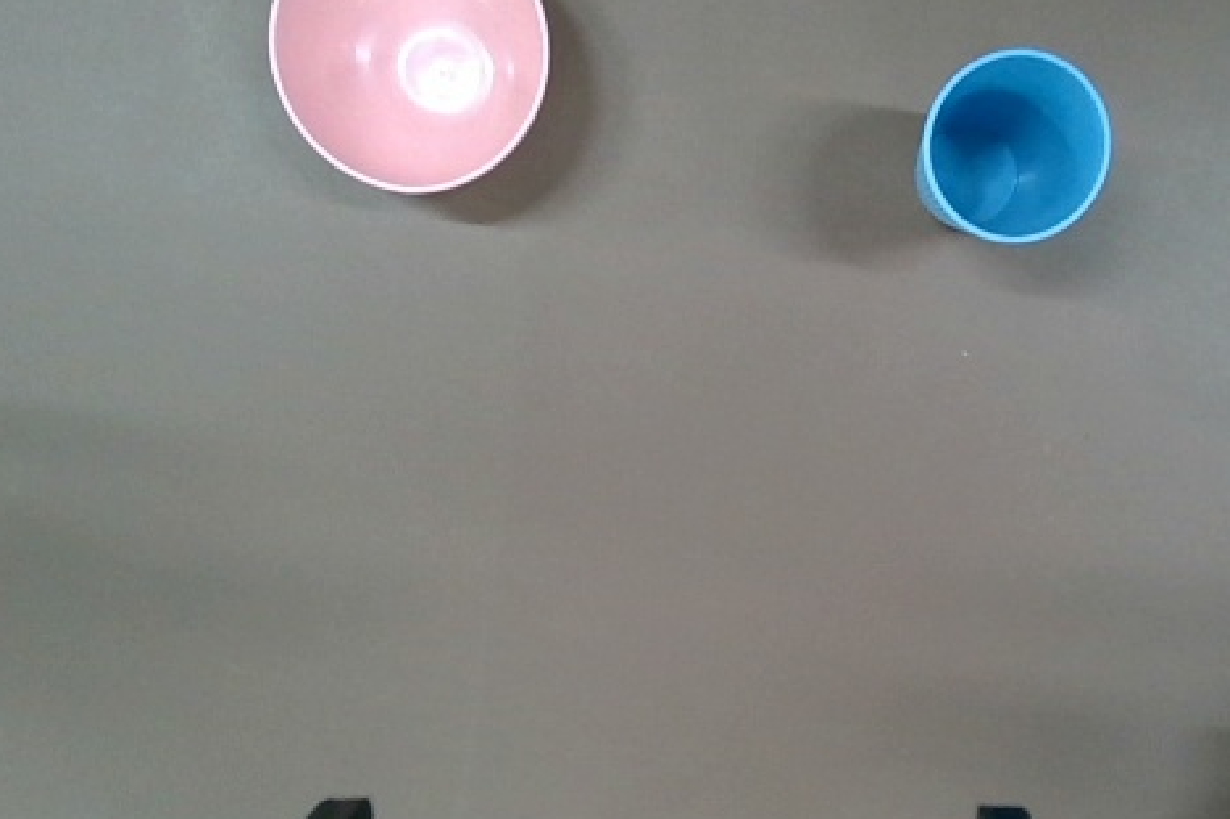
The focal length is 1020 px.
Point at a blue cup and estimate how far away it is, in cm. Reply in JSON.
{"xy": [1020, 143], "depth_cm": 52.4}
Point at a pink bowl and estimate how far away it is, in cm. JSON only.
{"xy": [409, 43], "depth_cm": 52.8}
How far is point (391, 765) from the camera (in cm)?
60.0
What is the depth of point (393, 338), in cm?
56.2
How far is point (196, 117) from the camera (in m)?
0.543
